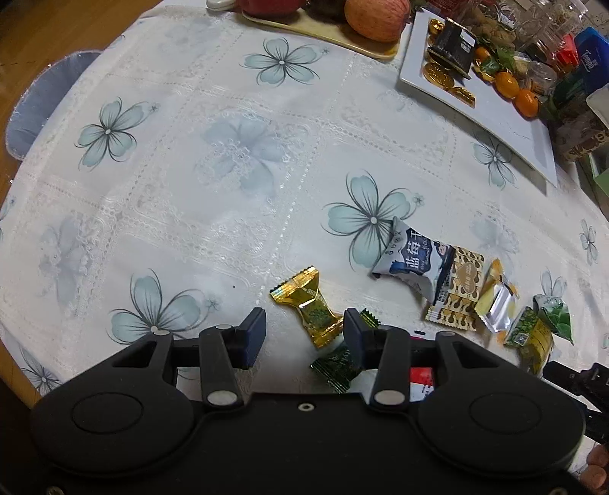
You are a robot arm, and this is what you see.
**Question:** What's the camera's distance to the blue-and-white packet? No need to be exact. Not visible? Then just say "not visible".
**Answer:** 0.19 metres

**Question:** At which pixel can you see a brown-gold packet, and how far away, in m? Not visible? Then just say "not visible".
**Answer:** x=459, y=293, 0.20 metres

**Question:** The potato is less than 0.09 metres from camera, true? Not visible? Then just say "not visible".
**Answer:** not visible

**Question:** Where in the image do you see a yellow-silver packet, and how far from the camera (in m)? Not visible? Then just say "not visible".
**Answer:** x=495, y=300, 0.20 metres

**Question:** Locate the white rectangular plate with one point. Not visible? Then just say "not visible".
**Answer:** x=506, y=126

